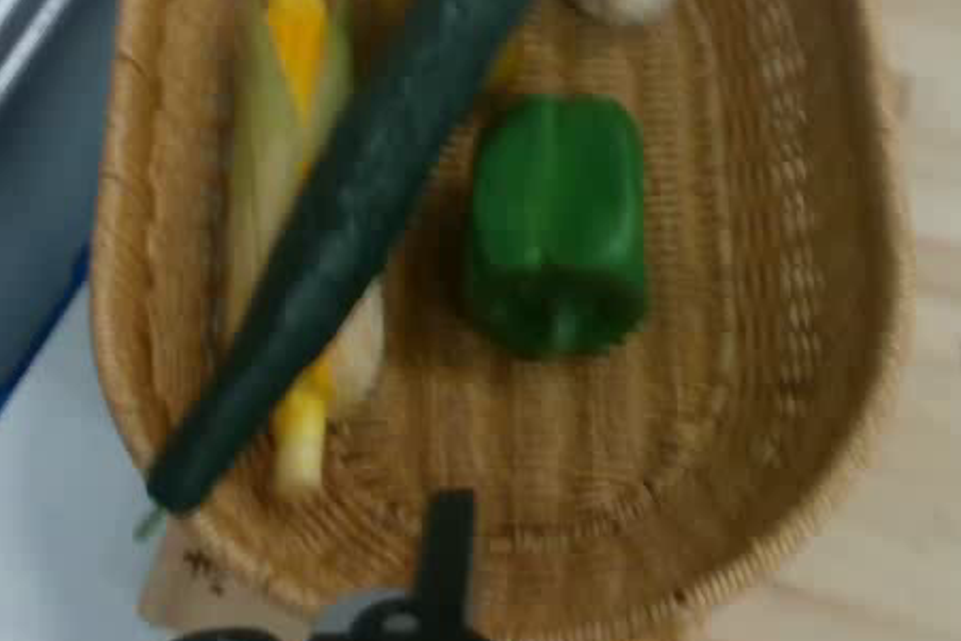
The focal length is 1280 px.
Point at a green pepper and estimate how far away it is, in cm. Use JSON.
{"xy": [557, 203], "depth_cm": 43.4}
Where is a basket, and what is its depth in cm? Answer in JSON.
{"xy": [648, 478], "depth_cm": 45.2}
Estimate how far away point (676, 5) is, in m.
0.532
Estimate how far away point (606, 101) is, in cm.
46.1
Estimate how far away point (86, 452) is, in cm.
47.7
